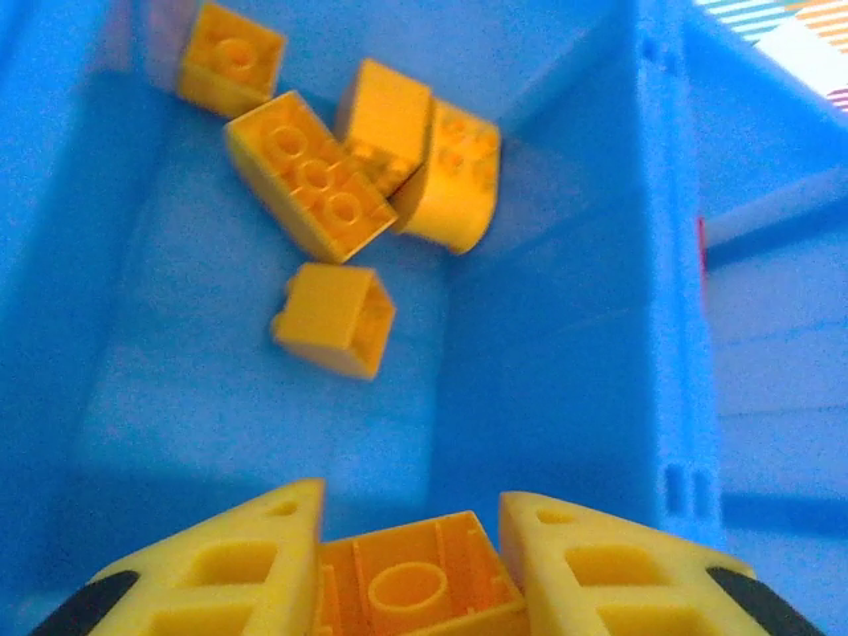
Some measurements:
Since the bright blue plastic three-bin tray near <558, 357> won't move, the yellow brick near <286, 155> must go to the right in the image to meet it.
In this photo, the way the yellow brick near <286, 155> must go, left or right, to reach the orange lego near <445, 202> is right.
Vertical direction of the orange lego near <445, 202> from the bright blue plastic three-bin tray near <558, 357> in the frame: up
